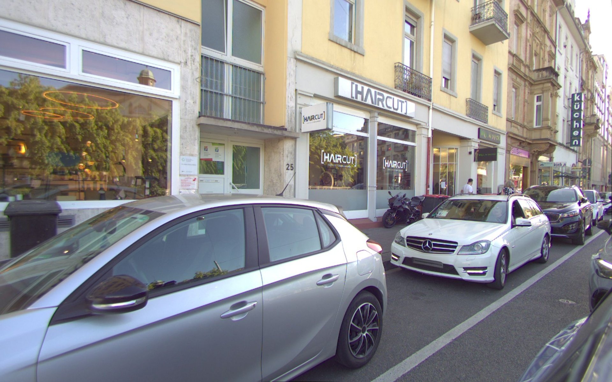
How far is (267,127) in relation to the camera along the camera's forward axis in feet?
23.3

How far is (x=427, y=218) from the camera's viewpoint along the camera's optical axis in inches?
242

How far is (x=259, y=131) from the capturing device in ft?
23.7

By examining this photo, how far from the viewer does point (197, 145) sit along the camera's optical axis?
7144 mm

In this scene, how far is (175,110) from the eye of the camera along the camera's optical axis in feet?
19.8

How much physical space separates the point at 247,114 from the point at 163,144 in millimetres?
2169

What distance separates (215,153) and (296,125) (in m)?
2.10

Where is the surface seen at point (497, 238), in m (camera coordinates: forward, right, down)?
(4.87, 3.02, 0.75)

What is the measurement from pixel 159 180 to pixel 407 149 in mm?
8897

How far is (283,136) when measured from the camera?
7746mm

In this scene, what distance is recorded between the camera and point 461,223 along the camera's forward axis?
17.7ft

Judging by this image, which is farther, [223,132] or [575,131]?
[575,131]

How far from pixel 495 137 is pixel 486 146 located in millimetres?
2149

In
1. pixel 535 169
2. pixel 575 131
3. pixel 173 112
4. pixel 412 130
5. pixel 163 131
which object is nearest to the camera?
pixel 173 112

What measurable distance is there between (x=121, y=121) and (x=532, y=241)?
11.2m

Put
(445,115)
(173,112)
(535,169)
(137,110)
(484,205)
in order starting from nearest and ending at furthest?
(173,112)
(484,205)
(137,110)
(445,115)
(535,169)

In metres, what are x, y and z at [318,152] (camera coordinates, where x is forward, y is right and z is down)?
(15.54, 0.80, -1.65)

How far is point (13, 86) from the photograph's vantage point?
7.50 m

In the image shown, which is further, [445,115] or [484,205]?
[445,115]

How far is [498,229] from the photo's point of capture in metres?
5.05

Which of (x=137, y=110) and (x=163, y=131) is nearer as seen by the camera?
(x=163, y=131)

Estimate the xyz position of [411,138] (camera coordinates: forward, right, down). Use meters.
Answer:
(11.84, 4.11, -1.75)

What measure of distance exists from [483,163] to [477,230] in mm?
16104
